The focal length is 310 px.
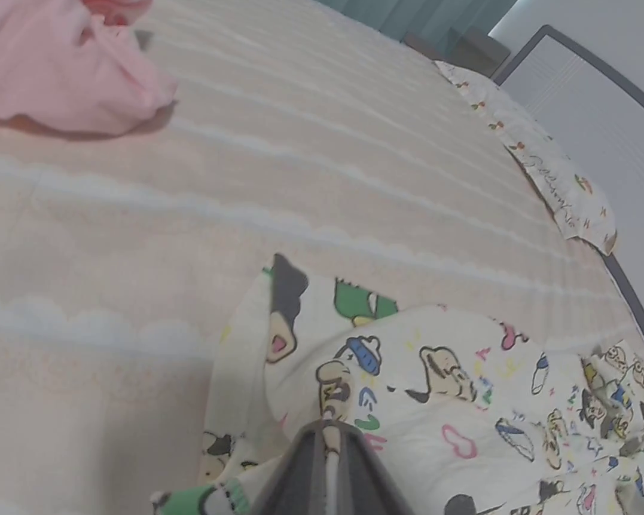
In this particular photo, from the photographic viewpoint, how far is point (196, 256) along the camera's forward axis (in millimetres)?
146

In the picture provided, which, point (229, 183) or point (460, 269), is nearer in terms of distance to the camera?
point (229, 183)

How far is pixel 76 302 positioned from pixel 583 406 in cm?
38.9

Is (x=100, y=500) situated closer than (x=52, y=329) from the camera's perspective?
Yes

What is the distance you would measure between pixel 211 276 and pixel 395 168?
0.229 meters

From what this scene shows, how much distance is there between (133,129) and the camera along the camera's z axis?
0.572 ft

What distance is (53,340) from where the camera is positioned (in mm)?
95

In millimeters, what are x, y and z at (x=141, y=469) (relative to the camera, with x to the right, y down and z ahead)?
(-64, 74, 86)

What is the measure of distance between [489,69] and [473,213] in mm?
1292

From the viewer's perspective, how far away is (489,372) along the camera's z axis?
0.159 meters

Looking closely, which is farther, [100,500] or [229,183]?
[229,183]

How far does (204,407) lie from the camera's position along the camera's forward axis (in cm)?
11.0

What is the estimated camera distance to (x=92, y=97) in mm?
137

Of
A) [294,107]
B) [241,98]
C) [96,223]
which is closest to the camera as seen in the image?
[96,223]

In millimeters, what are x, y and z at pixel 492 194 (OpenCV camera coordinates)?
(257, -97, 428)

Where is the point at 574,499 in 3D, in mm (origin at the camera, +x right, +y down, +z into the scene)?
(184, 176, 146)

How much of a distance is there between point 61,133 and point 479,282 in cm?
33.3

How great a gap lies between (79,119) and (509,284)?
1.235 ft

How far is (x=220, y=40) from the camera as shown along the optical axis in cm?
31.3

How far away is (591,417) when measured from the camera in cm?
21.5

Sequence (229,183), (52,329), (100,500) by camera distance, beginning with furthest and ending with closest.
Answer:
1. (229,183)
2. (52,329)
3. (100,500)

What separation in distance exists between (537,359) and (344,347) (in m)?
0.168

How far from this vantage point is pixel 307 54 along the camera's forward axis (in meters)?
0.410
